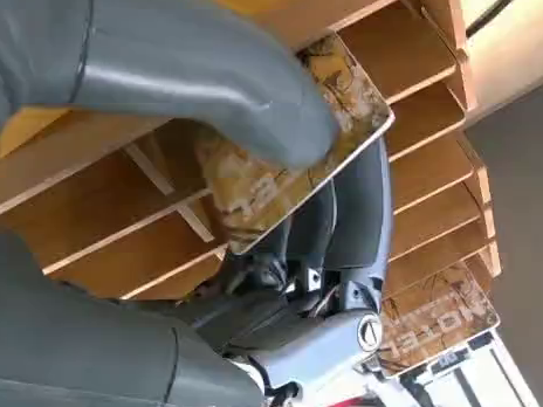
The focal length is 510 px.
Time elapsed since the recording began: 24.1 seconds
- What is the range offset of the surface at 448,96 behind the brown patterned card at 361,110?
- The surface at 448,96 is more remote from the camera than the brown patterned card at 361,110 by 2 inches.
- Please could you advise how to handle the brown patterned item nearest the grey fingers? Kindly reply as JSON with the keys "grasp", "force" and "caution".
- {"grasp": "hold it by opposite edges", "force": "gentle", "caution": "avoid bending it or striking the wooden compartments and the other robotic hand"}
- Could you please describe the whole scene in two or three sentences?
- Grey, smooth robot fingers reach in from the left side of the view, towards a brown patterned, flat-faced item with pale lettering. Behind it are a dark and silver robotic hand and a wooden unit with many compartments, seen at a tilt. A similar brown patterned item with lettering is at the lower right.
- Find the distance between the surface at 448,96 and the surface at 192,164.
- Taking depth into account, the surface at 448,96 and the surface at 192,164 are 4 inches apart.
- If I'm looking through this camera, how far away is the surface at 5,218?
- The camera's distance to the surface at 5,218 comes out to 7 inches.
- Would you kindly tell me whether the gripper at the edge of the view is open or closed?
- The gripper looks open, with its grey fingers spread apart.
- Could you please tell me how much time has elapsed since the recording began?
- 24.1 seconds have elapsed since the recording began.
